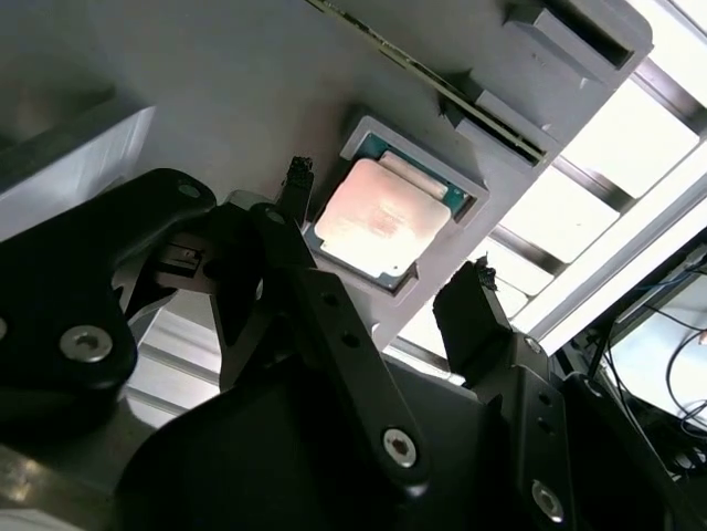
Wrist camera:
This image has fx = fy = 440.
how much further is point <563, 294> than point <248, 352> from the cam
Give it in cm. A rough figure will do. Number only.
Answer:
12
Given point <210, 408> and point <158, 323>, return the one closer to the camera.
Answer:
point <210, 408>
depth from camera for point <475, 186>
Give it in cm. A rough figure will do. Number only.
Answer:
17
Compute the depth of point <407, 87> in camera coordinates. Give it in cm. A rough figure will do. Number only.
Answer:
16
Distance of point <470, 332> from the lens (cm)? A rough figure will do. Number only.
Answer:
13
